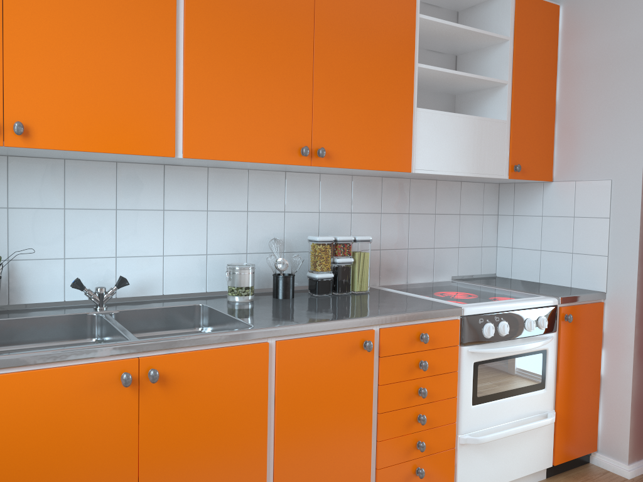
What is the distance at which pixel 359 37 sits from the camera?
228 centimetres

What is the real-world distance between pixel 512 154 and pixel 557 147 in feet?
1.13

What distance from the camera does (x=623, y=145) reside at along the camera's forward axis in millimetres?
2648

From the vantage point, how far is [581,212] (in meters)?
2.83

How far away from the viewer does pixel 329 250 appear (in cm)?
244

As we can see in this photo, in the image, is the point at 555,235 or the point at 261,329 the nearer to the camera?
the point at 261,329

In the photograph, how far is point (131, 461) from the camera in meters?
1.57

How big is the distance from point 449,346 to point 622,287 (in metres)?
1.07

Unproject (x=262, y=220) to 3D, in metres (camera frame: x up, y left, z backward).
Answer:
(0.06, 0.19, -2.49)

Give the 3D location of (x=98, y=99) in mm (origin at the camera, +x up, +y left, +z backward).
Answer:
(431, 656, -1772)

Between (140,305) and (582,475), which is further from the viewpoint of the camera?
(582,475)

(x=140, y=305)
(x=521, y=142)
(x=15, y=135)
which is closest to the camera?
(x=15, y=135)

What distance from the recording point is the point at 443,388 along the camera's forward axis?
219 centimetres

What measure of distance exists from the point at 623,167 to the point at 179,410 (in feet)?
7.55

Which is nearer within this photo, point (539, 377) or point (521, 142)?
point (539, 377)

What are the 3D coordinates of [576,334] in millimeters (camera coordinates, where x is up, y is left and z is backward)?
(-468, -1277, -2619)

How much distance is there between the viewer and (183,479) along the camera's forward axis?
1.66 m

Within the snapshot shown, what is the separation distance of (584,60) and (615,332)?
136 centimetres

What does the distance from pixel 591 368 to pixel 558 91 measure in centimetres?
143

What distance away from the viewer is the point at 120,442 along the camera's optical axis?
1.56m

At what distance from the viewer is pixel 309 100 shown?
2.17 metres

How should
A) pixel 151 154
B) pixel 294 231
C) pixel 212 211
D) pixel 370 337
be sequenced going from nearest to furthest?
pixel 151 154
pixel 370 337
pixel 212 211
pixel 294 231

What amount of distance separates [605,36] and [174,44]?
211cm
